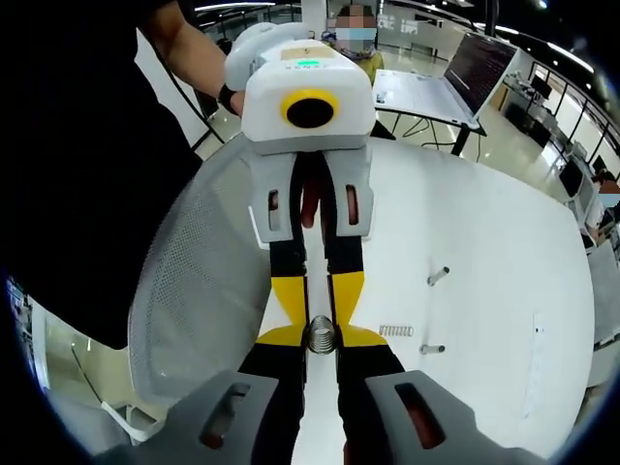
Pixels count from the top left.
(1) Is the surface at (291, 138) nearer than 3 in to the camera or not?
Solution: No
(2) Is the surface at (459, 111) nearer than 7.4 in to the camera or not?
Solution: No
(3) Is the surface at (331, 71) nearer than 1 in to the camera or not?
Solution: No
(4) Is the surface at (229, 176) nearer than 7 in to the camera or not?
Solution: No
(5) Is the surface at (176, 298) nearer than 7 in to the camera or not?
Solution: No
(6) Is the surface at (187, 317) nearer than 6 in to the camera or not?
Solution: No
(7) Report the depth value at the surface at (423, 346).
Solution: 10.1 in
